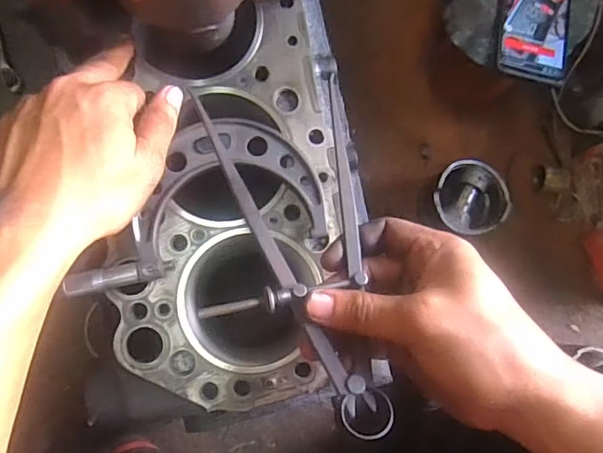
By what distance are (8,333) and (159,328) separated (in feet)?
0.38

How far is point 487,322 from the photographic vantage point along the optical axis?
236 millimetres

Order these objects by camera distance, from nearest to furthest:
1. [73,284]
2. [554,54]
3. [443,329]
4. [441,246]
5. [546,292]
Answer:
[443,329] → [441,246] → [73,284] → [554,54] → [546,292]

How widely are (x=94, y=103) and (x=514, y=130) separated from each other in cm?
59.6

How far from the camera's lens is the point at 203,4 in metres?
0.30

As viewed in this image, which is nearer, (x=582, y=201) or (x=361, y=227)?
(x=361, y=227)

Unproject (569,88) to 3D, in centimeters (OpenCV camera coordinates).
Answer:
(35.3, -17.8, 66.4)

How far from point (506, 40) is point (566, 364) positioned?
0.39 m

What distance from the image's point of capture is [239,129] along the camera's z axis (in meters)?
0.37

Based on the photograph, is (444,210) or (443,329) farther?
(444,210)

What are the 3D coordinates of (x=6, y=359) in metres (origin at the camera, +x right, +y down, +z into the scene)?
(-0.144, 0.066, 0.249)

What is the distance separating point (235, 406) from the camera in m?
0.35

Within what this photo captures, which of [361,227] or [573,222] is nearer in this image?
[361,227]

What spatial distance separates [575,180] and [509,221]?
11.4 cm

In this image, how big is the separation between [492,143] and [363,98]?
0.20m

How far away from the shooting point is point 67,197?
0.27 meters

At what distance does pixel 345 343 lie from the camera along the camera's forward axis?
0.26m

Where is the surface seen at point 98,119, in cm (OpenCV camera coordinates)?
(-10.9, -5.7, 28.5)

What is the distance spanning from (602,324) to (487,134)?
320 millimetres

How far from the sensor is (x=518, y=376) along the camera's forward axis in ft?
0.74

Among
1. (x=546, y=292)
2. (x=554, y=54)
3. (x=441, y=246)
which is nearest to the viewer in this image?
(x=441, y=246)

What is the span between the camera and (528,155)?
71.8cm

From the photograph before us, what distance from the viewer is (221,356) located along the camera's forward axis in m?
0.36
